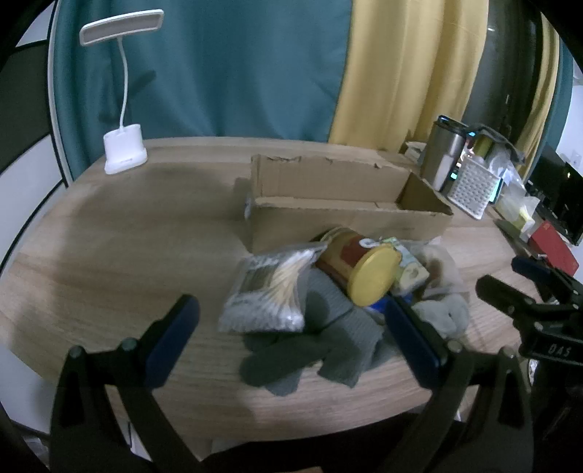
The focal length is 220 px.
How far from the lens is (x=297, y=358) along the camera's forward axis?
14.4 centimetres

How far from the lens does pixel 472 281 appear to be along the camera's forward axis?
242 mm

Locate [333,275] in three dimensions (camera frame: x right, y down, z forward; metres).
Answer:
(0.037, 0.034, 0.185)

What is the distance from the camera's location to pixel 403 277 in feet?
0.625

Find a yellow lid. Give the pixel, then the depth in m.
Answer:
(372,273), 0.171 m

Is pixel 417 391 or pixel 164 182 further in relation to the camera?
pixel 164 182

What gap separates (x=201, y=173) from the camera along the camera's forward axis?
1.212 ft

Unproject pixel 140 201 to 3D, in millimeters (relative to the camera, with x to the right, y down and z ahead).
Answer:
(-234, -53, 292)

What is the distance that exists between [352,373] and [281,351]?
5.6 centimetres

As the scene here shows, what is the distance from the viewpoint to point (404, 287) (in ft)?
0.602

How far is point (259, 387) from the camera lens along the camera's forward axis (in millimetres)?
142

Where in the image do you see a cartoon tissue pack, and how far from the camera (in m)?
(410,269), 0.197 m

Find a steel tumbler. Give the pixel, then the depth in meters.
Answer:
[443, 156], 0.383 meters

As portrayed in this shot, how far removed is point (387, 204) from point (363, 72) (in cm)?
34.9

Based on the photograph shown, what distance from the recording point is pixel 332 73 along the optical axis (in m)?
0.426

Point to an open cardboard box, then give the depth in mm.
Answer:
(346, 218), 215 mm

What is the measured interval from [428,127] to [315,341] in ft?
2.332

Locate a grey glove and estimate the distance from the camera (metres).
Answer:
(310, 349), 0.146 metres

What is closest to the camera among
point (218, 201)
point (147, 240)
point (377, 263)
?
point (377, 263)

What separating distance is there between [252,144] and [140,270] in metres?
0.396

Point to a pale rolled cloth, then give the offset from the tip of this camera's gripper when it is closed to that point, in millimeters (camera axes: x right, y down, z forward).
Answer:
(445,313), offset (151, 41, 40)

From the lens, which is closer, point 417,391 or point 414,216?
point 417,391

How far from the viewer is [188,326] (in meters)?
0.089
